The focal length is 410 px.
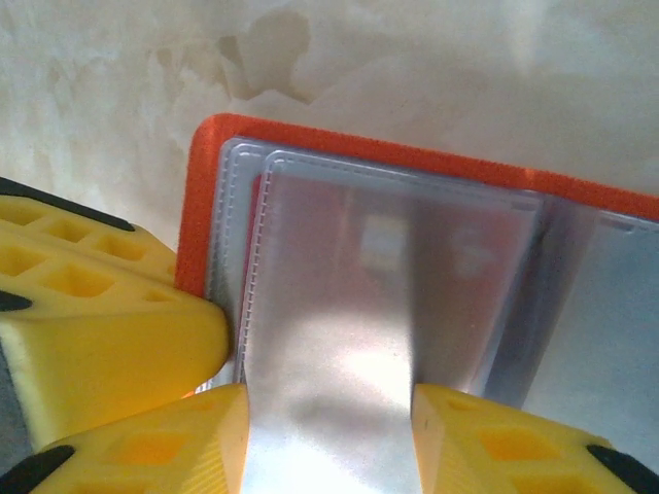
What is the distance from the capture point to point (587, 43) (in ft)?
0.269

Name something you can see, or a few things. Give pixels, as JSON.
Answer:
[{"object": "clear sleeve", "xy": [391, 289]}]

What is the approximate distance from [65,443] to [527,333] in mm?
89

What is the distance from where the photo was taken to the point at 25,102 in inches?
9.24

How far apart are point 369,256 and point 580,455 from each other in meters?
0.048

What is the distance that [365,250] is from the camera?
3.28 inches

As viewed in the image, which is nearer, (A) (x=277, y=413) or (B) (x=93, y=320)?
(B) (x=93, y=320)

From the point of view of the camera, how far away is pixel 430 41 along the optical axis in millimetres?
100

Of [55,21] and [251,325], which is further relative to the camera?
[55,21]

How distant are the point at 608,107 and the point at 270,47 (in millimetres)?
95

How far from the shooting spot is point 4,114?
0.254 meters

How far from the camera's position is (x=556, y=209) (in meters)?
0.078

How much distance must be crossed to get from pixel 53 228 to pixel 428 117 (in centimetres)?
9.4

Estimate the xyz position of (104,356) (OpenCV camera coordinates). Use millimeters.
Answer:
(-39, 18, 70)

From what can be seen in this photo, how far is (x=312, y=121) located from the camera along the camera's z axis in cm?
12.3

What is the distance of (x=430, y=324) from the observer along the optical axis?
87 mm

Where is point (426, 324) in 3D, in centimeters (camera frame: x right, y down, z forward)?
(2.1, 1.6, 8.7)

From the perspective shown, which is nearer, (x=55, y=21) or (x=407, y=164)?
(x=407, y=164)
